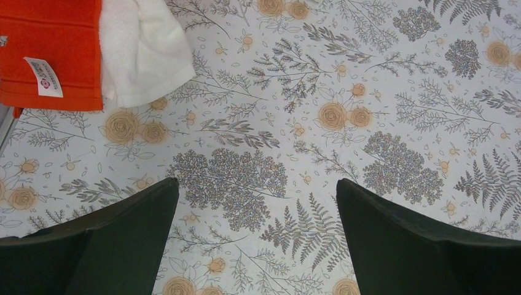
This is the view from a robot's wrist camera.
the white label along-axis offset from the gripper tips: 18.1 cm.
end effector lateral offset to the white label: 25.7 cm left.
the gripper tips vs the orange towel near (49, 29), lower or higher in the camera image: Lower.
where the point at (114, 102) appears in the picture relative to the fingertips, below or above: Above.
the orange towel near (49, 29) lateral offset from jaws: 25.0 cm left.
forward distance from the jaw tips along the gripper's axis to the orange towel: 22.8 cm.
